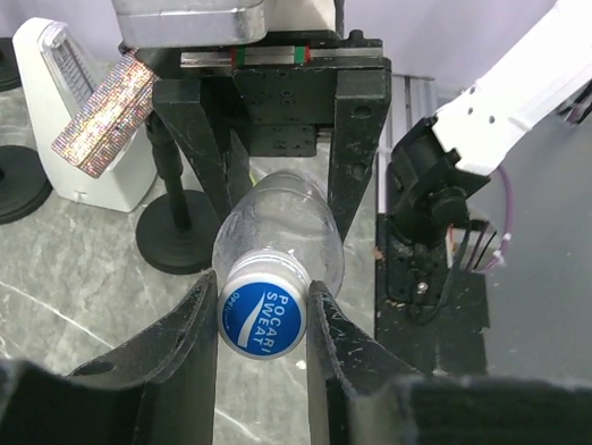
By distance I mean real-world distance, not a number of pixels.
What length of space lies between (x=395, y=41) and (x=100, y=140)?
495 millimetres

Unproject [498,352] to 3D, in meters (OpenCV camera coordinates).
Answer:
(0.211, 0.136, 0.461)

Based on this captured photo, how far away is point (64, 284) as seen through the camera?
0.47 metres

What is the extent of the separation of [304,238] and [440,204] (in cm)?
28.1

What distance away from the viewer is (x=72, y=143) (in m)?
0.30

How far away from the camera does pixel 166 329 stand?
94 millimetres

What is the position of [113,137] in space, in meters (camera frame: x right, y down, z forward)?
(-0.130, -0.060, 0.316)

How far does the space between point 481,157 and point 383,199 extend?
18.1cm

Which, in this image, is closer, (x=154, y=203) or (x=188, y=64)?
(x=188, y=64)

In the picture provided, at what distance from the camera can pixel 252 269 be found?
0.441ft

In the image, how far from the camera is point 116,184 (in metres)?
0.49

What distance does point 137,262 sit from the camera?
1.601 ft

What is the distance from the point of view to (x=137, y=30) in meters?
0.12

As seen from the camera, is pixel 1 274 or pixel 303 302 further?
pixel 1 274

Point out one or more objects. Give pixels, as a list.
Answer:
- bottle cap (261, 316)

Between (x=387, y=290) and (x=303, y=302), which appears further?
(x=387, y=290)

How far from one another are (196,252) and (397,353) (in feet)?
0.78

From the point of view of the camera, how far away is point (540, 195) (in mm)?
590
